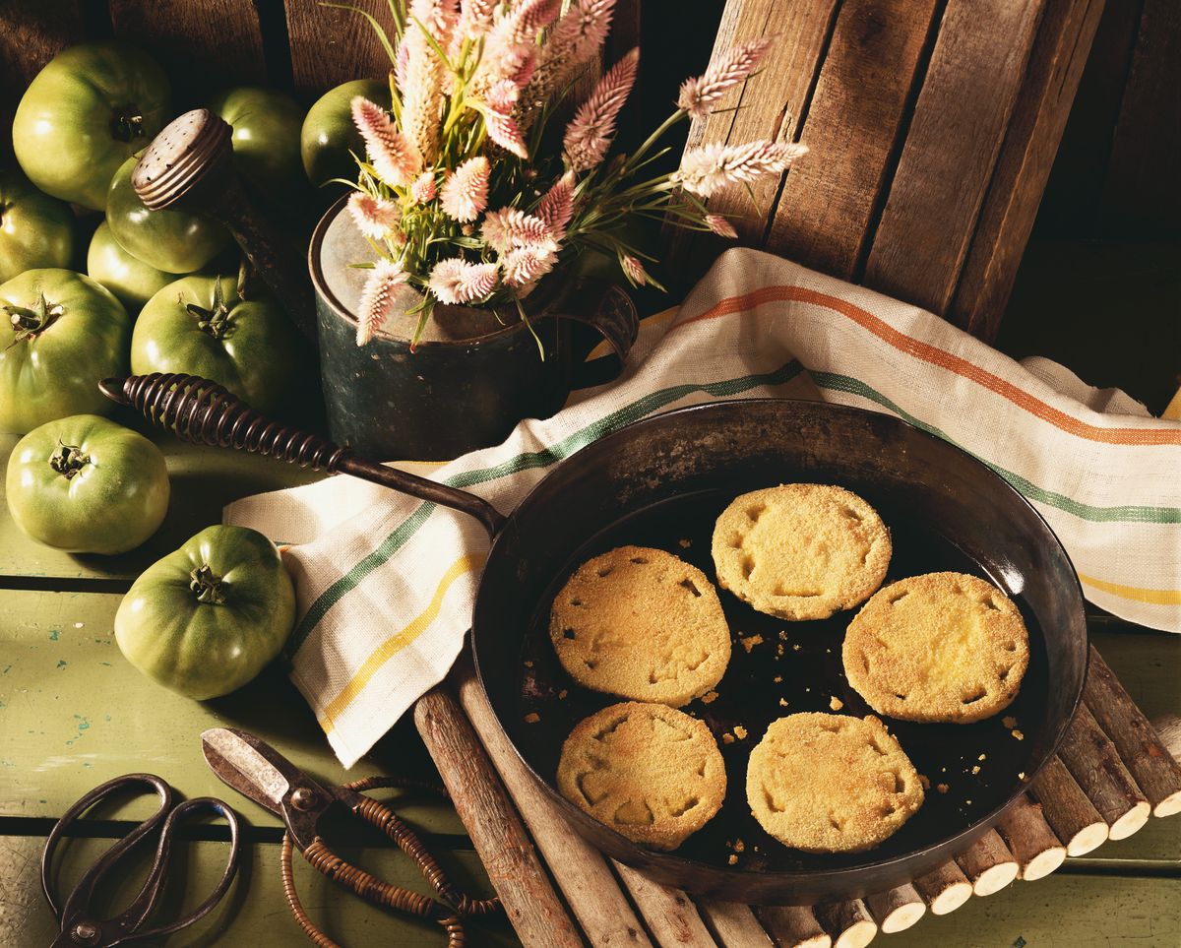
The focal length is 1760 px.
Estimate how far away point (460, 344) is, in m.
0.85
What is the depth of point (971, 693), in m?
0.81
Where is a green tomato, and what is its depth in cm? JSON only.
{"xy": [209, 613], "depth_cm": 83.6}
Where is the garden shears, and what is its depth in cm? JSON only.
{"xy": [305, 834], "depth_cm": 80.8}
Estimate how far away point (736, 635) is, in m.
0.85
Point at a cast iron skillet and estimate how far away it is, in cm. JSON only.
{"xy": [768, 652], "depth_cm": 84.6}
